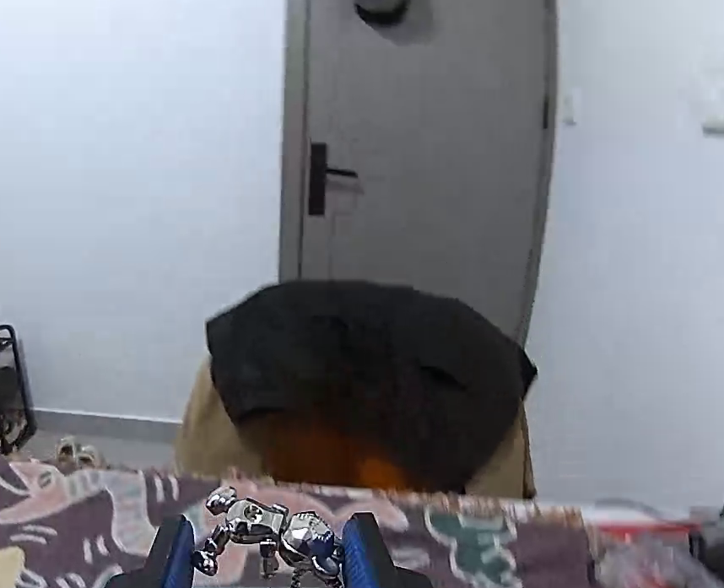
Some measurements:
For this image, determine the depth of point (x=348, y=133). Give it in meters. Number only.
1.63

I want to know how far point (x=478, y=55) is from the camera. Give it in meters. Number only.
1.59

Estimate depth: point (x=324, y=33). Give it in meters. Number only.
1.53

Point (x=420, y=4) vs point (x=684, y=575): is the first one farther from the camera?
yes

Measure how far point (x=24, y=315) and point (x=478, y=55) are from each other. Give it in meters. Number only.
1.89

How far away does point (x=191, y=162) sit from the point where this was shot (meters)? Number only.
1.62

